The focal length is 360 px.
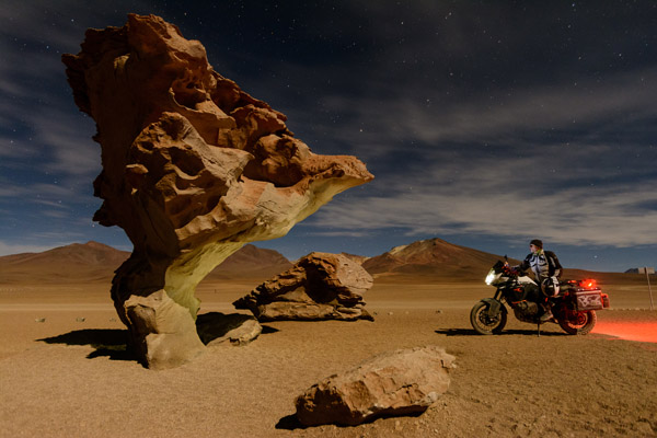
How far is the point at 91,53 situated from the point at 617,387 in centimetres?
1310

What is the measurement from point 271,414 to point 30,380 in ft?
16.3

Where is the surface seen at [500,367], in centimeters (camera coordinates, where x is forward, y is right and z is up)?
(617, 297, -256)

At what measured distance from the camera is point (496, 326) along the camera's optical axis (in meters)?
9.55

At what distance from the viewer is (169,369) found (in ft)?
22.9

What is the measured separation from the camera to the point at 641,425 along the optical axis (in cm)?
365

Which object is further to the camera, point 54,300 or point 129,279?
point 54,300

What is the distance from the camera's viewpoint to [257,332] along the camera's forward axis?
987cm

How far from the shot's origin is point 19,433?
4.32m

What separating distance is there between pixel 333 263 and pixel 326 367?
24.7ft

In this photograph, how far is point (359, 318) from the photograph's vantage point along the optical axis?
14227mm

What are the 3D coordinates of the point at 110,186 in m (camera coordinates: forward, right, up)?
(10.38, -6.33, 0.94)

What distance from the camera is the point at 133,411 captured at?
4852 mm

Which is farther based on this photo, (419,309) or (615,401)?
(419,309)

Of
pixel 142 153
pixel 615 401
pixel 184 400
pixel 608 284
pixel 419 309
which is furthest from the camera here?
pixel 608 284

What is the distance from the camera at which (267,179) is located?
10266mm

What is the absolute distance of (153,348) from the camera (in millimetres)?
7066

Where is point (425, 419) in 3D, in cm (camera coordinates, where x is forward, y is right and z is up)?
(391, 106, -219)

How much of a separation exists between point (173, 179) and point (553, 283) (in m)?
9.35

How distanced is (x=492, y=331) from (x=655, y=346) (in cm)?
328

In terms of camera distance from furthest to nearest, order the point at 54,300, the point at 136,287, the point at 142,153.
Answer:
1. the point at 54,300
2. the point at 136,287
3. the point at 142,153

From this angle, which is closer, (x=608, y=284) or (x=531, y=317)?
(x=531, y=317)

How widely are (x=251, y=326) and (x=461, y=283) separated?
56346mm
